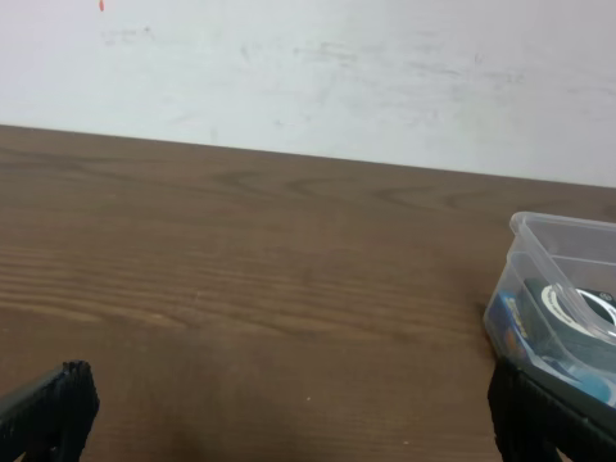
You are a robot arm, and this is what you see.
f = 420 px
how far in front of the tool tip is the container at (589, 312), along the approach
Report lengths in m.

0.124

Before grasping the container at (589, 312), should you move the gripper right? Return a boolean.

true

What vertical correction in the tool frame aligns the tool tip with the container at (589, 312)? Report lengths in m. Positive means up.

-0.075

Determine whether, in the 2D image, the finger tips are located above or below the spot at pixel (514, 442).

above

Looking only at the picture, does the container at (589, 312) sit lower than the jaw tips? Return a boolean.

false

